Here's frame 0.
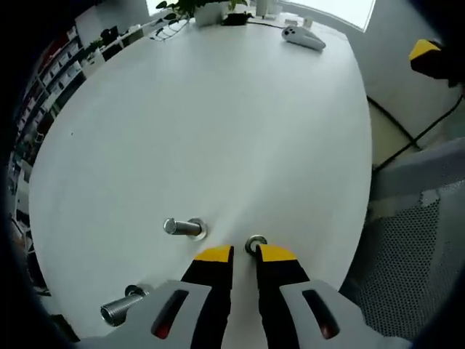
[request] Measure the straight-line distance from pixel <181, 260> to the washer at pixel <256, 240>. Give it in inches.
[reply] 2.9 inches
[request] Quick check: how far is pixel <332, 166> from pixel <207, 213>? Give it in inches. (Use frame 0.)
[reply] 5.8 inches
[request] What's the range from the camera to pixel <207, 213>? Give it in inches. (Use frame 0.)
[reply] 5.5 inches
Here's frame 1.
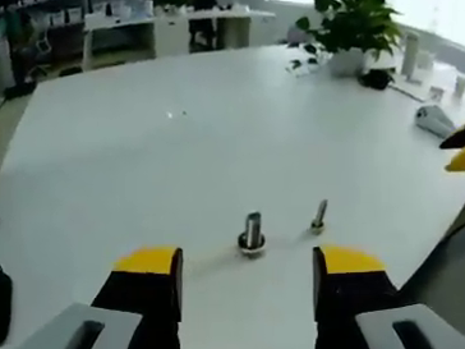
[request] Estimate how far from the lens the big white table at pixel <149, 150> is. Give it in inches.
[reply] 21.5 inches
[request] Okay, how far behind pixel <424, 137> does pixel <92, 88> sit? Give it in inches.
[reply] 9.4 inches
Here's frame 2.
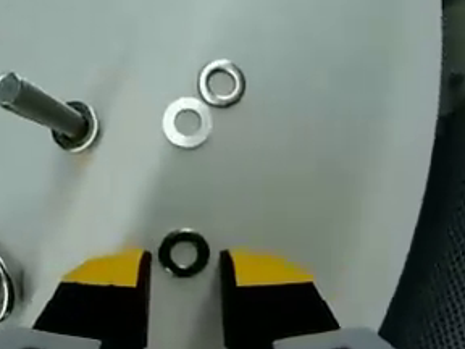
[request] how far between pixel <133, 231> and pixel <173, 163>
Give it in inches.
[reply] 1.3 inches
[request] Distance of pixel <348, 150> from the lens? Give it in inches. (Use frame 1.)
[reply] 21.7 inches
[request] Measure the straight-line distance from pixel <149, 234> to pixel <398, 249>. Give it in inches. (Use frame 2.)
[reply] 4.5 inches
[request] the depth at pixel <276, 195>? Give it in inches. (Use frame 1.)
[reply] 17.6 inches
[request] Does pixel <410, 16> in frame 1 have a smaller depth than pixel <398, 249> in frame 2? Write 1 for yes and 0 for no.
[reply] 0
